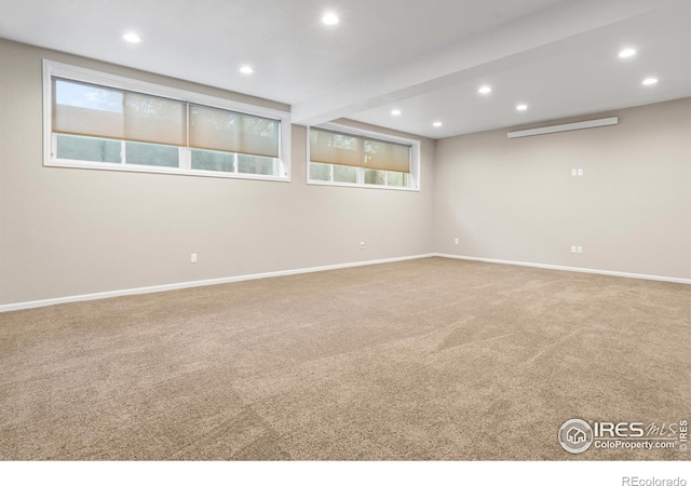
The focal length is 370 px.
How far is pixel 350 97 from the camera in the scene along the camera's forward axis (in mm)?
4820

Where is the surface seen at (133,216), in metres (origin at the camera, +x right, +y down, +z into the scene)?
(-2.53, -0.32, 4.45)

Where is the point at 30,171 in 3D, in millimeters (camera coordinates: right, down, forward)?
(-3222, -735, 3818)

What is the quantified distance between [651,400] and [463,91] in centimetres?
424

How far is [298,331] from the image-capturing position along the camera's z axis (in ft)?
10.4

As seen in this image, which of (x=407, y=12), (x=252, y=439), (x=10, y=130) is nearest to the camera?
(x=252, y=439)

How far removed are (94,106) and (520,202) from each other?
6.88 metres

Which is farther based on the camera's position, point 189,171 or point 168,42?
point 189,171

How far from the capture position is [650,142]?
5613mm

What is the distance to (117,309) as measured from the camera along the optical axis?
3805 millimetres

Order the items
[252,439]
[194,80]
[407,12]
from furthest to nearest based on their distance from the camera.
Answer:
[194,80] → [407,12] → [252,439]

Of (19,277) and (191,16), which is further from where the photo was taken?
(19,277)

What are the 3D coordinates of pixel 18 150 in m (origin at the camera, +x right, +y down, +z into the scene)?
(-3.28, -0.93, 3.75)

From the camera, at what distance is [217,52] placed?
12.8 feet

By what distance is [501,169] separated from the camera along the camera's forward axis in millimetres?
7363

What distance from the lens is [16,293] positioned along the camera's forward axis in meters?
3.78

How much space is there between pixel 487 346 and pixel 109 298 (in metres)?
4.03

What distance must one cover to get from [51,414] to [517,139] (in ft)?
25.0

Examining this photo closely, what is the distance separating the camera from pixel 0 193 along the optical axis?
12.0 feet

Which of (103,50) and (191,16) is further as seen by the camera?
(103,50)

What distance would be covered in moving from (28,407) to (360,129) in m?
6.05

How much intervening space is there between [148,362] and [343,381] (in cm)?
134

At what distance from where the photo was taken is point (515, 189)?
7180 mm
